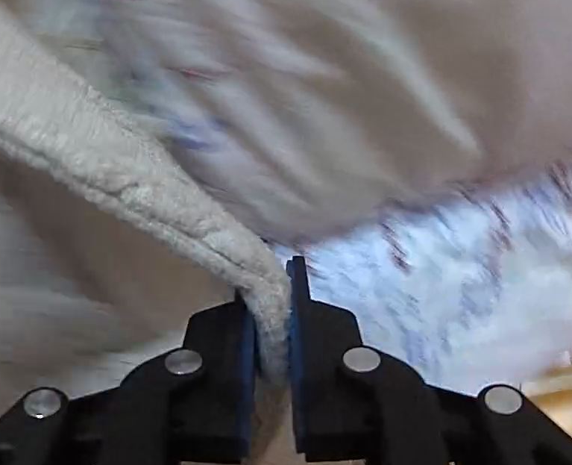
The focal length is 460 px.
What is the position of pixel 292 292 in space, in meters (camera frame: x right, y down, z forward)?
(0.002, 0.014, 0.104)

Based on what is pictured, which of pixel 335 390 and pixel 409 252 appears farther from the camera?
pixel 409 252

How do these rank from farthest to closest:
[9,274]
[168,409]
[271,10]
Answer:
[271,10] > [9,274] > [168,409]

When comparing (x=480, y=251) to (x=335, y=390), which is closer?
(x=335, y=390)

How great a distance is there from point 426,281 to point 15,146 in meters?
0.298

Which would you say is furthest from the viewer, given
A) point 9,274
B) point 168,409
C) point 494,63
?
point 494,63

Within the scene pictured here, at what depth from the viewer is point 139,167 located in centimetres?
8.0

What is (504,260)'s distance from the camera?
336mm

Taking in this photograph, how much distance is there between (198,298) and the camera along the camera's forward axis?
16.1cm

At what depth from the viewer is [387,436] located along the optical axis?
0.067 m

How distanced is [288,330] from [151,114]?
0.503 ft

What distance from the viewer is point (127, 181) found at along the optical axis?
7.8cm

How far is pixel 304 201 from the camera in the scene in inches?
10.48

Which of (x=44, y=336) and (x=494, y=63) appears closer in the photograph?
(x=44, y=336)

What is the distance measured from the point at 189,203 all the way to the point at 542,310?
0.417 meters

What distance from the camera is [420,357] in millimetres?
366

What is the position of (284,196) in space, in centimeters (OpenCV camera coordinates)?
(-0.1, -2.0, 25.6)

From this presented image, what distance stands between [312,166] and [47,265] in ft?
0.479

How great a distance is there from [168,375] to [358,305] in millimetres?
255

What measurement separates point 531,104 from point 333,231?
15.5cm

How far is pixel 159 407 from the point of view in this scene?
0.229 ft

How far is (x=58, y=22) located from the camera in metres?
0.163

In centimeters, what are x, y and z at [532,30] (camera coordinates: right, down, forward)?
(11.2, -8.6, 17.0)
